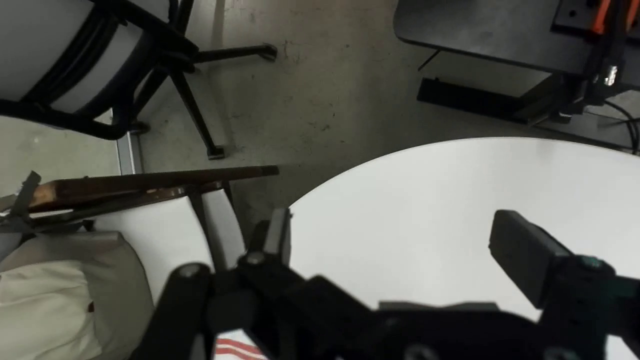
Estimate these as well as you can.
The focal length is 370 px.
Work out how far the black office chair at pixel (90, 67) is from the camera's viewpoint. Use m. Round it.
0.85 m
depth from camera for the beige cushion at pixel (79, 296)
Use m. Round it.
0.71 m
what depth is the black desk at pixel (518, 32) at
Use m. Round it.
0.39 m
